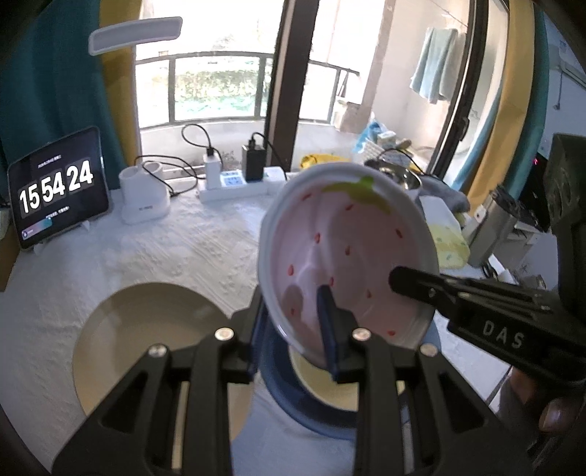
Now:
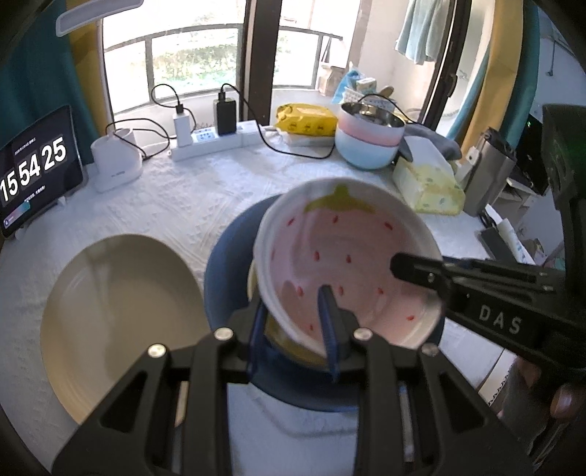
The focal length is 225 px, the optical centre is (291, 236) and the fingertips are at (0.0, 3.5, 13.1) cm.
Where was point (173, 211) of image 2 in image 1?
[204, 256]
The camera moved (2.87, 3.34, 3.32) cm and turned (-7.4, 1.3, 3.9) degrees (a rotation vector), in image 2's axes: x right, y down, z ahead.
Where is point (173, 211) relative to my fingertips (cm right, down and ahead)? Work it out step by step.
Same point in image 1: (204, 256)
Lens distortion: too large to triangulate
Depth by eye ≈ 27.4 cm
Right of the camera ≈ -16.0 cm
Down from the camera ≈ -3.5 cm
Offset = (right, down, depth) − fingertips = (-16.0, -3.5, 27.4) − (0.0, 3.5, 13.1) = (-16.0, -7.0, 14.3) cm
If I closed now, would that point be between the fingertips? no
